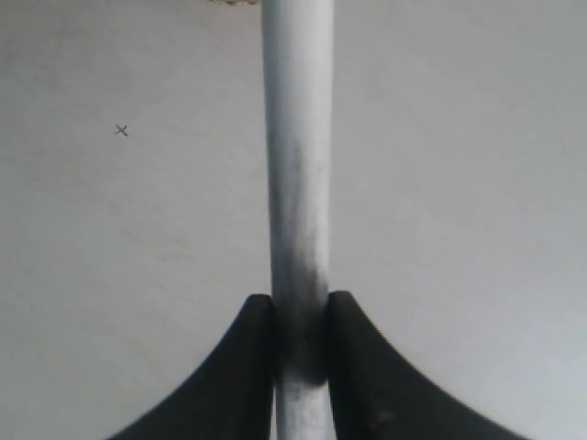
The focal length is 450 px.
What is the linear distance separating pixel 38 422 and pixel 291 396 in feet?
0.920

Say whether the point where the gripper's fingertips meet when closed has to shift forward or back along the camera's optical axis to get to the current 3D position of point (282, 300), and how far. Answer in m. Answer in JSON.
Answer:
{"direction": "back", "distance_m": 0.019}

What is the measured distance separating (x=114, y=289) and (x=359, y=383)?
0.833ft

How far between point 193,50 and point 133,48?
36 millimetres

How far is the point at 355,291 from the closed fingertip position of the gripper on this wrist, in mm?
181

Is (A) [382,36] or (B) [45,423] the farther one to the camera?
(B) [45,423]

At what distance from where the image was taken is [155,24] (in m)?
0.276

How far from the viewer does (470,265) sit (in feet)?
0.961

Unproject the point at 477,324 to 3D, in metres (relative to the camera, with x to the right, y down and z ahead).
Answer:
(0.121, 0.080, 0.298)

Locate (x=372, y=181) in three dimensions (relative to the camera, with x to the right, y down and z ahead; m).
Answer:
(0.051, -0.013, 0.287)

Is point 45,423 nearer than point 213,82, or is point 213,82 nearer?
point 213,82

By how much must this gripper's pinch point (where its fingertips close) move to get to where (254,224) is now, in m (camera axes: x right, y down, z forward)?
(-0.026, -0.019, 0.170)

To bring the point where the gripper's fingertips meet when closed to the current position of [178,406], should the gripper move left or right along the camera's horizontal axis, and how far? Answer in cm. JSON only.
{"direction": "left", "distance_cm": 1.9}

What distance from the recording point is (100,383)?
302mm

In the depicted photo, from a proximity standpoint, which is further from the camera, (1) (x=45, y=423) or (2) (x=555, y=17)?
(1) (x=45, y=423)

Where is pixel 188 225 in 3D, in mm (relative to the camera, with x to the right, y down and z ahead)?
(-66, 16, 290)

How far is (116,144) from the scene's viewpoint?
11.20 inches

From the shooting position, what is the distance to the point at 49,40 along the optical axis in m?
0.277

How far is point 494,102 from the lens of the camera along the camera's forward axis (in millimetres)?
281

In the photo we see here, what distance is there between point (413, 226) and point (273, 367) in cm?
20.2

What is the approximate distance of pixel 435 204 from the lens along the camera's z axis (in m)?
0.288

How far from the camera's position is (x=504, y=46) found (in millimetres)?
277

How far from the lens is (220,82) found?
0.280 meters

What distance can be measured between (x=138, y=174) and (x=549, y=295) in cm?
27.5

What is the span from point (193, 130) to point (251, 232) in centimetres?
7.4
